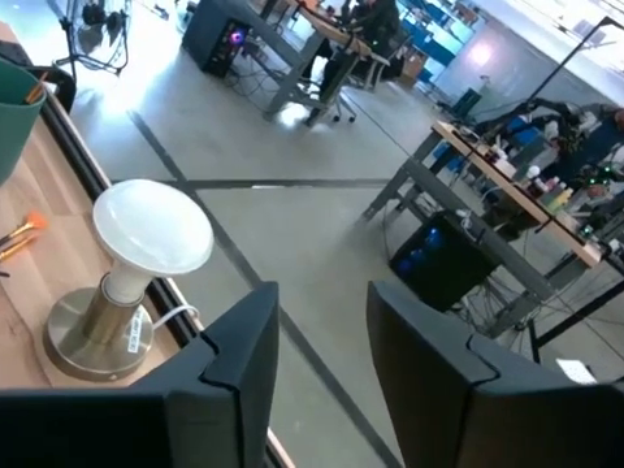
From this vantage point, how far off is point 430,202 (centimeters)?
321.6 centimeters
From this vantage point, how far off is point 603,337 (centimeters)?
396.0 centimeters
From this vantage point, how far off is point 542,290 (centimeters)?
251.0 centimeters
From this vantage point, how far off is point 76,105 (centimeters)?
214.7 centimeters
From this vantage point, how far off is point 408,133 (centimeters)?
497.1 centimeters
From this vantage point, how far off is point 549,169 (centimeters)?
288.1 centimeters
